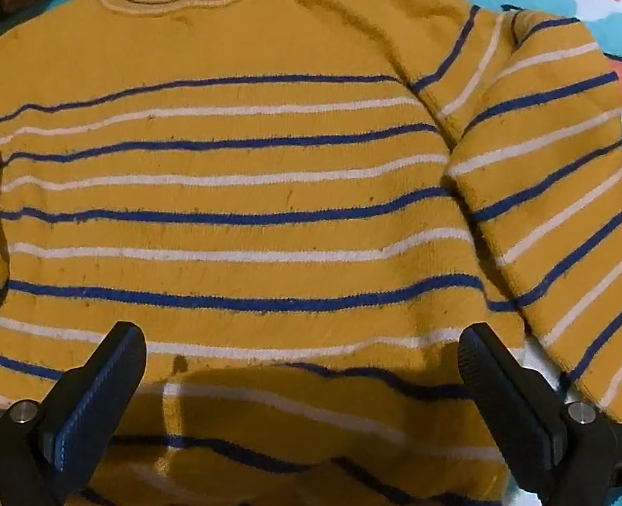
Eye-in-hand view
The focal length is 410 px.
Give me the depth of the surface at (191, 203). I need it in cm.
About 17.5 centimetres.

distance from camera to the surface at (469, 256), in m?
About 0.149 metres.

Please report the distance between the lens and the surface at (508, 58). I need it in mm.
About 199 millimetres.

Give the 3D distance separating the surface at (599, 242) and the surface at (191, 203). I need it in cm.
About 18.8 centimetres.

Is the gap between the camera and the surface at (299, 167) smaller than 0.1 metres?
No.

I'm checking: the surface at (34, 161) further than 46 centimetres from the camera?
No.

